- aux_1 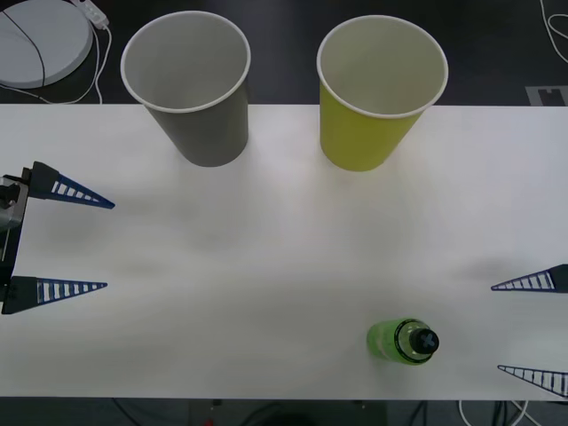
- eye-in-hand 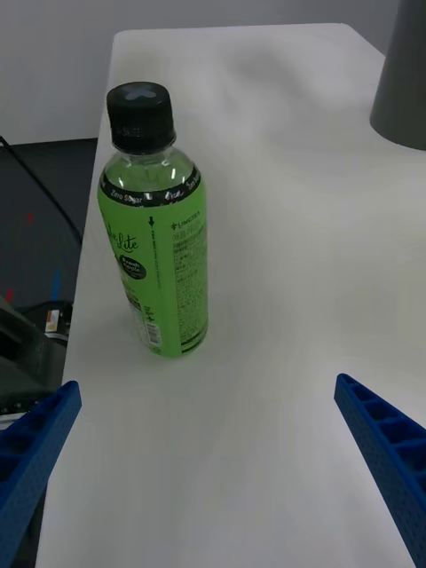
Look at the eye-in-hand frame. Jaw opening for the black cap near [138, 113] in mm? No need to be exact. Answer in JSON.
{"answer_mm": 29}
